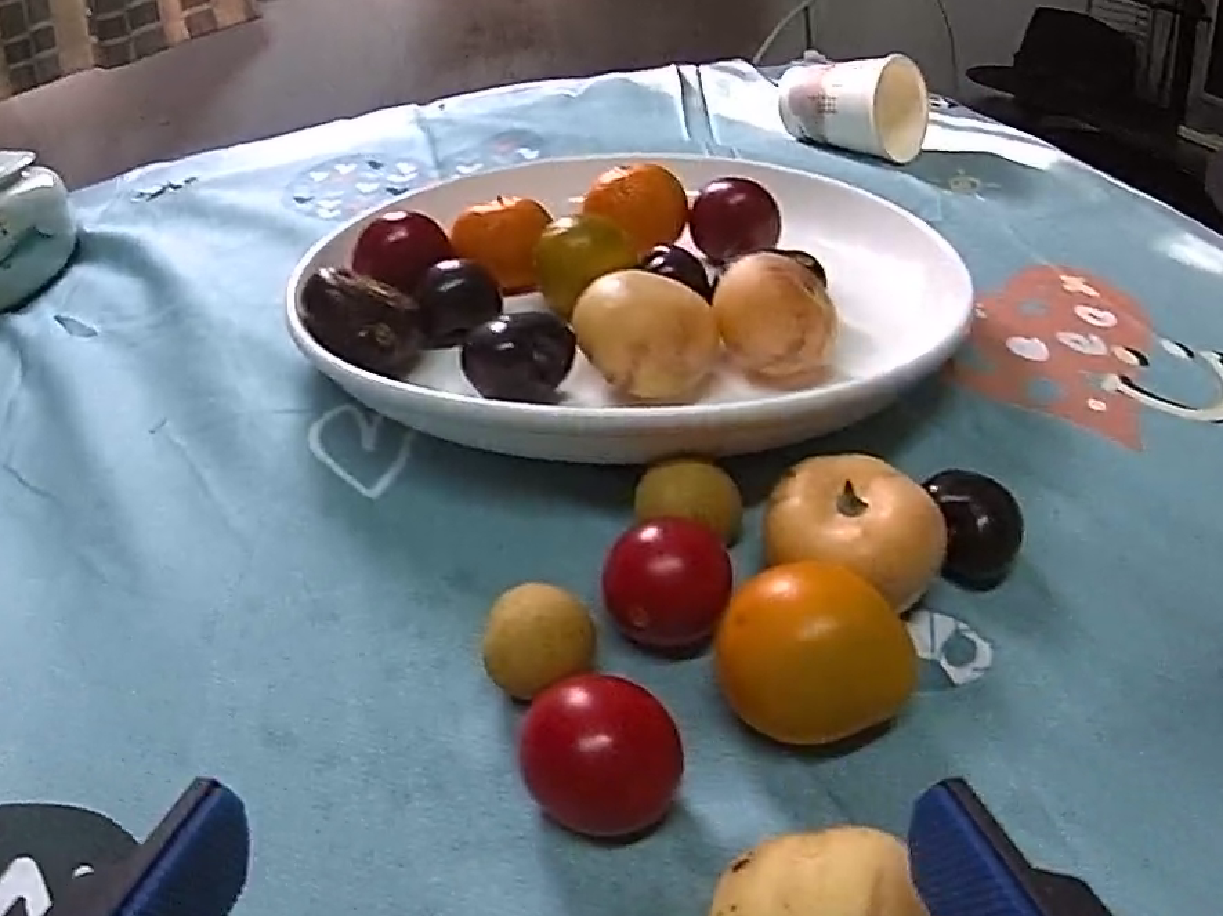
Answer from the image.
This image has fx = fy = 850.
If you set aside whichever of the red tomato at pixel <601, 743> and the big dark fruit at pixel <517, 357> is farther from the camera, is the big dark fruit at pixel <517, 357> what remains?
(A) no
(B) yes
=> A
If the red tomato at pixel <601, 743> tows the dark wrinkled fruit at pixel <371, 326> behind it, which way is the pair heading in the image, right or left?
(A) right
(B) left
=> A
Should a gripper that must stay clear of the dark wrinkled fruit at pixel <371, 326> avoid moving left from the red tomato at pixel <601, 743>, as seen by the camera?
(A) yes
(B) no
=> A
With equal real widths, which would appear narrower in the image: the big dark fruit at pixel <517, 357> or the red tomato at pixel <601, 743>?
(A) the big dark fruit
(B) the red tomato
=> A
If detections are sorted by top-left-origin y in ascending order, which comes first, the red tomato at pixel <601, 743> or the dark wrinkled fruit at pixel <371, 326>?
(A) the red tomato
(B) the dark wrinkled fruit
=> B
